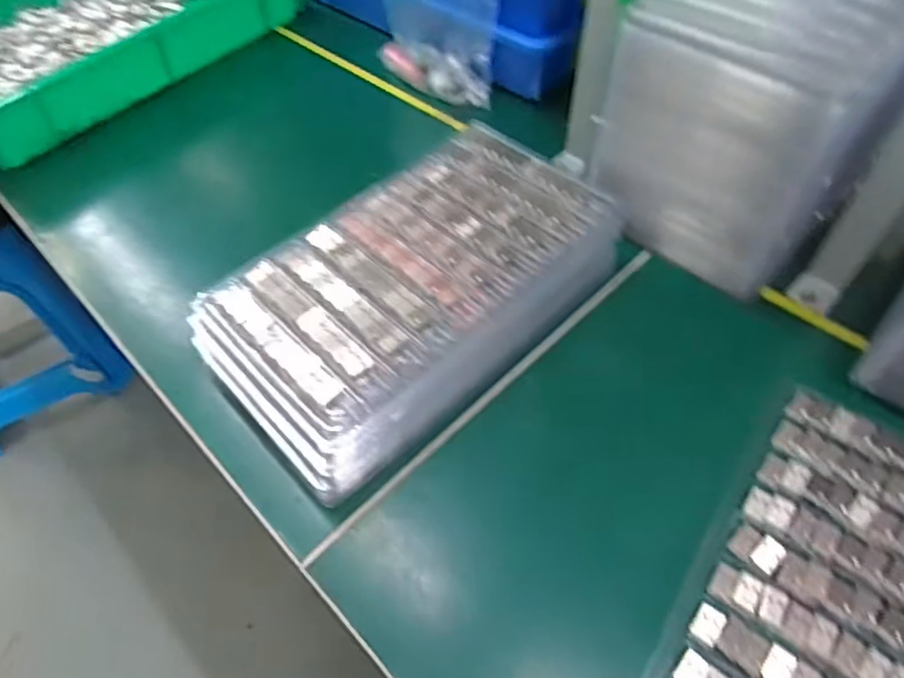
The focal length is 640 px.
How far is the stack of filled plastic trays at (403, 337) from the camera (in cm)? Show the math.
Endpoints: (250, 416), (556, 165)
Physical size: about 30.0 cm
Size in pixels = sqrt((556 - 250)^2 + (416 - 165)^2) = 396 px
Depth = focal length * physical size / size in pixels = 640 * 30.0 / 396 = 48.5 cm
